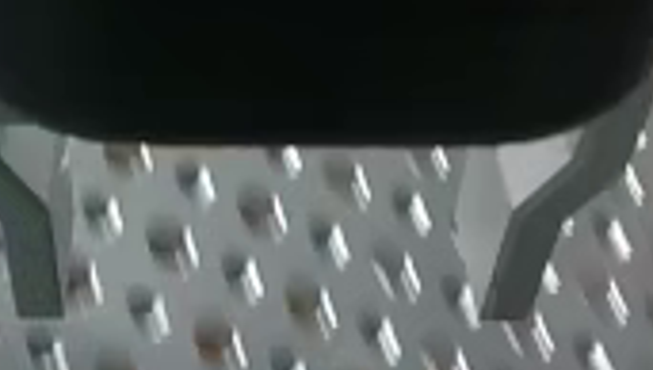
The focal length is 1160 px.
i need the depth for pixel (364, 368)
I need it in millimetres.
I'd say 217 mm.
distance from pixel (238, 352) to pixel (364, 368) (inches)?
Around 1.0 in, point to point.
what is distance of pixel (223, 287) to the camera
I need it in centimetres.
I'd say 21.4 cm.
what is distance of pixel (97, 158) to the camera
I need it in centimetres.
Roughly 21.6 cm.
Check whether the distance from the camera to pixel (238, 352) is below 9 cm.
nope
